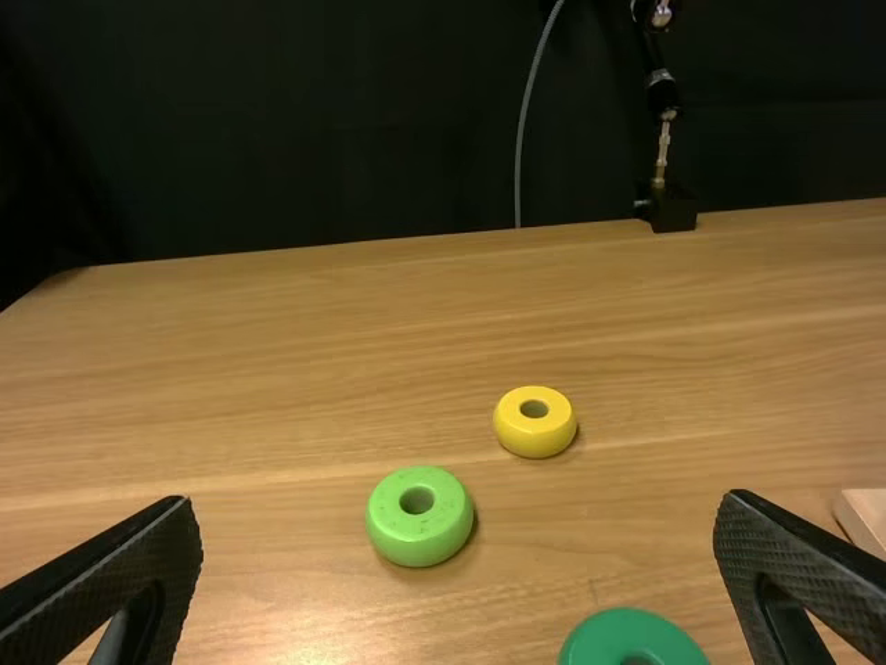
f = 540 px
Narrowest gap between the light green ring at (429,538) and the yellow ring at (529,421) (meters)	0.045
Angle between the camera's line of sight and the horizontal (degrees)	32
